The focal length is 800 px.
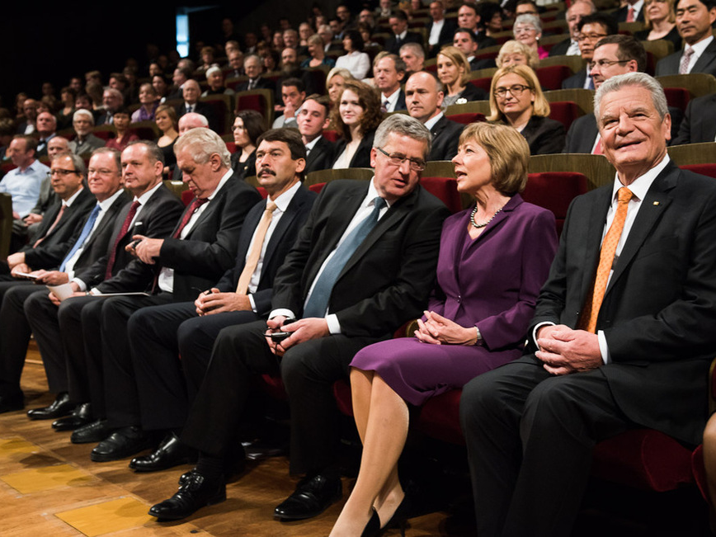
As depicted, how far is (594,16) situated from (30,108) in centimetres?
449

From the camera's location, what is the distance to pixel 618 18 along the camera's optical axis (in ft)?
13.2

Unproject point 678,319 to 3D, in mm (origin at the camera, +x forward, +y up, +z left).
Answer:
(1093, -70, -440)

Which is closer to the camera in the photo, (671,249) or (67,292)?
(671,249)

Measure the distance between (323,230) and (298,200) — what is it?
0.77 feet

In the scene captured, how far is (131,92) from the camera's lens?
6.22m

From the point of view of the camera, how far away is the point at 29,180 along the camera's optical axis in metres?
3.82

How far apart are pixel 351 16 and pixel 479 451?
625 cm

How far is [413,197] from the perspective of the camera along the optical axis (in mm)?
1569

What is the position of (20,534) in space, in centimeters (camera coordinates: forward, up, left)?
(139, -47, 59)

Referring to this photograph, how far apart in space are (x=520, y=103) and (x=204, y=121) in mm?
1518

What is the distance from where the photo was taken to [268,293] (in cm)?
178

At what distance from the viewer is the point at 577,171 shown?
1.54m

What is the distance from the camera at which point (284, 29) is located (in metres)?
6.67

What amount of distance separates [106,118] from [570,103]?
155 inches

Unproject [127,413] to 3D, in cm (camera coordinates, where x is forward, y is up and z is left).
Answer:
(187, -34, 54)

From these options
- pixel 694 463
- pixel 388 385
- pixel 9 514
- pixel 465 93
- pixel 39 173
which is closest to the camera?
pixel 694 463

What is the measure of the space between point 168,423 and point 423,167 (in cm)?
81

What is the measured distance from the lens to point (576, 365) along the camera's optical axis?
44.4 inches

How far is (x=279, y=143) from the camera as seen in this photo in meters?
1.91

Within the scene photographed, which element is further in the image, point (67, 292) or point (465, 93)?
point (465, 93)

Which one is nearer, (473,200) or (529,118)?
(473,200)

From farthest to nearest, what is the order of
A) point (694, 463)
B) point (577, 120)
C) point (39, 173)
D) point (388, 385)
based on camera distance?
1. point (39, 173)
2. point (577, 120)
3. point (388, 385)
4. point (694, 463)
